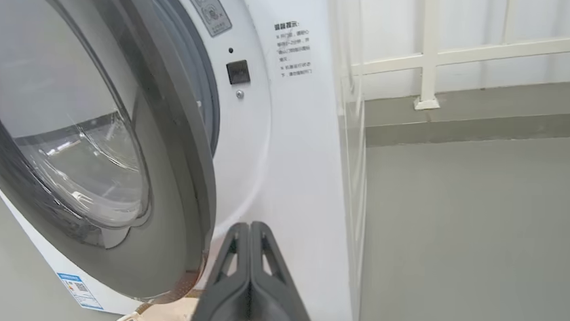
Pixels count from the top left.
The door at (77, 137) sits 17.6 inches from the camera.
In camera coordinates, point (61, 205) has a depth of 17.6 inches.
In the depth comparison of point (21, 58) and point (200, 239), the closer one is point (200, 239).
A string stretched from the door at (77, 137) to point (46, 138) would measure 1.8 inches.
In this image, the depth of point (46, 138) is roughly 17.4 inches.
